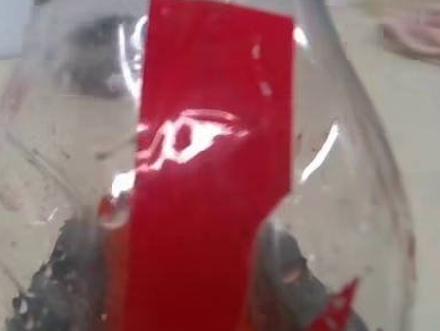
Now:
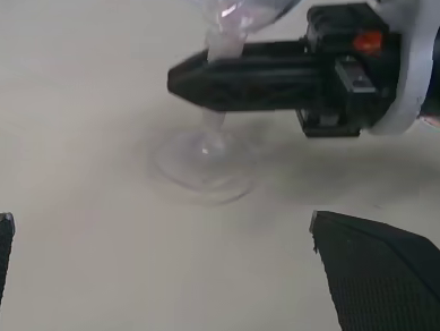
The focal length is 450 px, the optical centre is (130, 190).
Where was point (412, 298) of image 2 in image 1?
on the gripper
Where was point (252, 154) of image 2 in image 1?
out of view
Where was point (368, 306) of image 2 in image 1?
on the gripper
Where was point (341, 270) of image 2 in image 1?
on the gripper
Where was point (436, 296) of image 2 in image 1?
on the gripper
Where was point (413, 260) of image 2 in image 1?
on the gripper
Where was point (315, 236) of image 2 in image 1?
on the gripper
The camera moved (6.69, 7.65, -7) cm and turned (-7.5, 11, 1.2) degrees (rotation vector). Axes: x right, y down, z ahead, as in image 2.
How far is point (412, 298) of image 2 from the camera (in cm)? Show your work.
Match in image 1: it moves with the camera, so can't triangulate
Estimated depth ≈ 6.9 cm
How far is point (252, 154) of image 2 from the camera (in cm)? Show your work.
Match in image 1: out of view, so can't triangulate
Estimated depth ≈ 31.0 cm
